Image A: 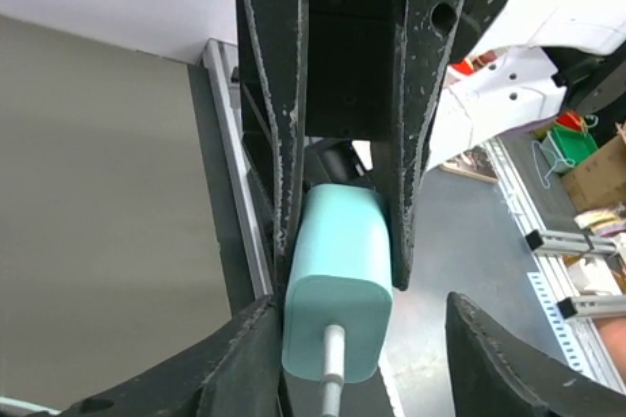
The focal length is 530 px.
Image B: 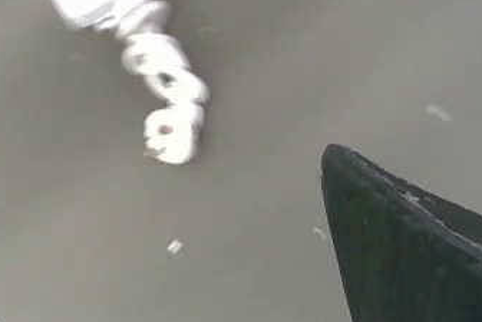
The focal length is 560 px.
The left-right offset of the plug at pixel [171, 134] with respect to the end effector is 0.007 metres to the right.
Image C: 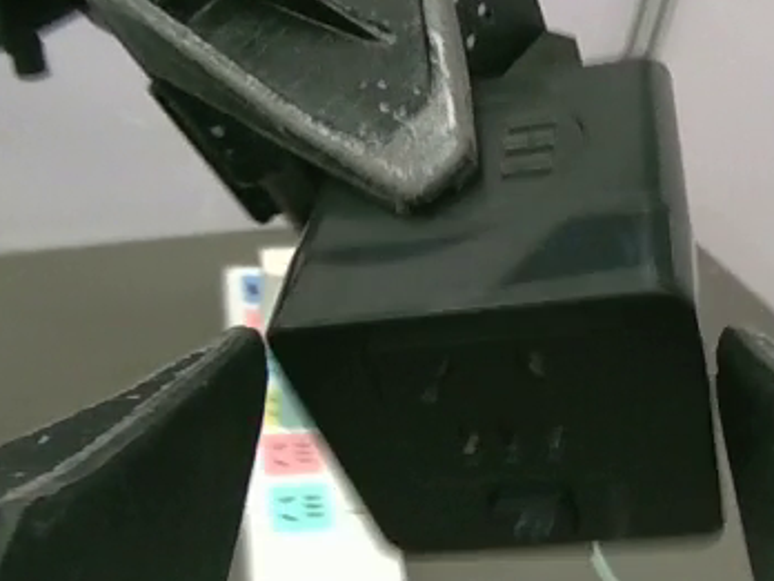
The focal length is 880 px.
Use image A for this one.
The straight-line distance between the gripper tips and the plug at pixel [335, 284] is 0.023 metres.
